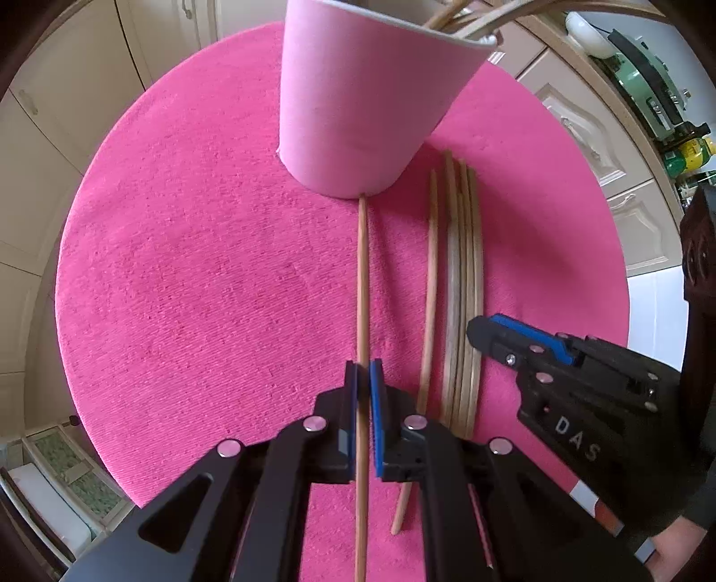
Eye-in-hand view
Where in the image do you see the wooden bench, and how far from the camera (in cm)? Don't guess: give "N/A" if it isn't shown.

N/A

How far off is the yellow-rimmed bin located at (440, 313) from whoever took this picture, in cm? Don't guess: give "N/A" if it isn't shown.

N/A

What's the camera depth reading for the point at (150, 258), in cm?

Depth: 11.3 cm.

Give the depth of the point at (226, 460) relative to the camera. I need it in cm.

Around 6.1 cm.

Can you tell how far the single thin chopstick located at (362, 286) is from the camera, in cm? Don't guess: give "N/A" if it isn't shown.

I'd say 13.0 cm.

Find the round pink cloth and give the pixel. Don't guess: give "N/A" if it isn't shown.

(201, 268)

